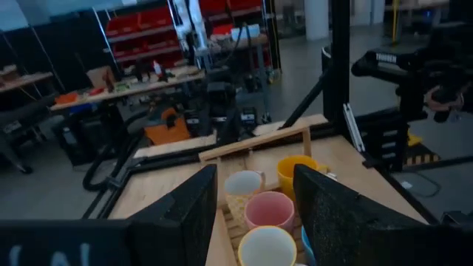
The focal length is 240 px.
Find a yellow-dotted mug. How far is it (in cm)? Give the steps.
Location: (245, 182)
Edges: (231, 213), (251, 170)
Apparent size = √((251 − 231)² + (213 − 170)²) = 47 px
Actual size ≈ 9.9 cm
Depth = focal length × actual size / apparent size = 240 × 9.9 / 47 = 50.6 cm
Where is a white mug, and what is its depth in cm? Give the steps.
Location: (267, 248)
Edges: (239, 246), (295, 246)
Apparent size = 295 − 239 = 56 px
Actual size ≈ 8.4 cm
Depth = focal length × actual size / apparent size = 240 × 8.4 / 56 = 36.0 cm
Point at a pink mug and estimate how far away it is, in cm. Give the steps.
Location: (270, 210)
Edges: (244, 208), (294, 213)
Apparent size = √((294 − 244)² + (213 − 208)²) = 50 px
Actual size ≈ 9.1 cm
Depth = focal length × actual size / apparent size = 240 × 9.1 / 50 = 43.7 cm
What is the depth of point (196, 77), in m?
3.00
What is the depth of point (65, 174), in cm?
306.8
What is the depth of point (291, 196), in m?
0.52
